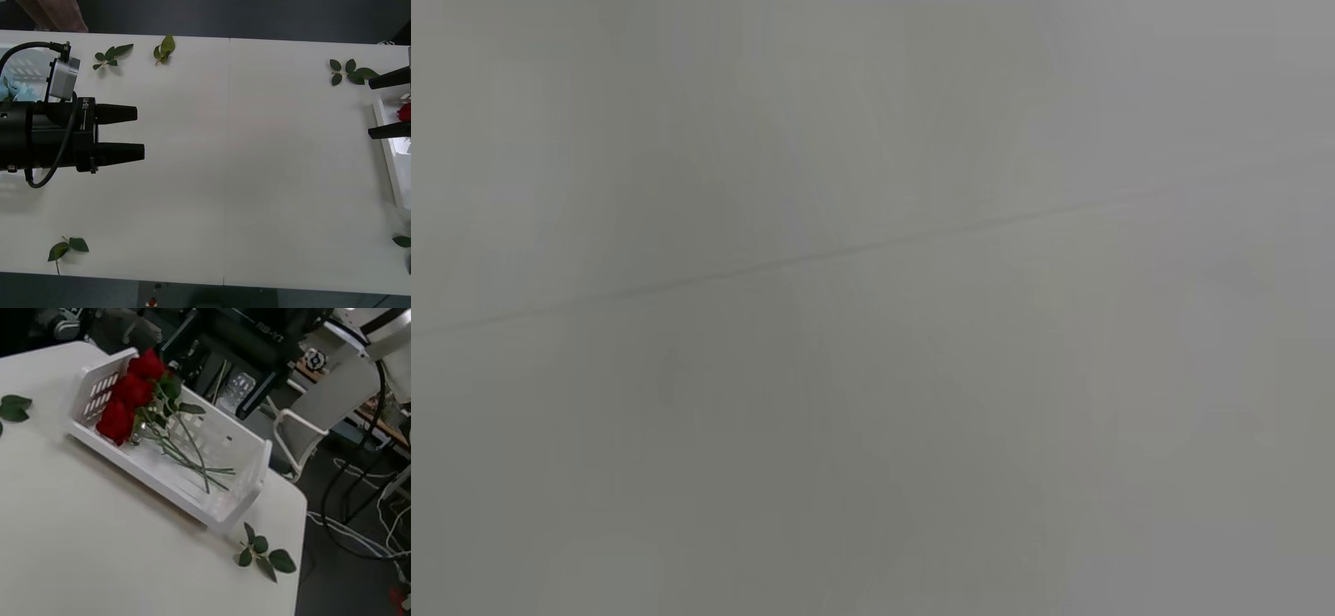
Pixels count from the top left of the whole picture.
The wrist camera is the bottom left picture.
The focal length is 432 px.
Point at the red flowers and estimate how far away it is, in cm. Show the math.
Position in the image: (127, 392)
Edges: (114, 385), (146, 404)
Size in pixels = sqrt((146 - 114)**2 + (404 - 385)**2) = 37 px
Real size ~ 7.2 cm
Depth = focal length * real size / size in pixels = 432 * 7.2 / 37 = 84.1 cm
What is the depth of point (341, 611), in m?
2.318
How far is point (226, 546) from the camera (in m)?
0.768
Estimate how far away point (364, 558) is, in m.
2.706
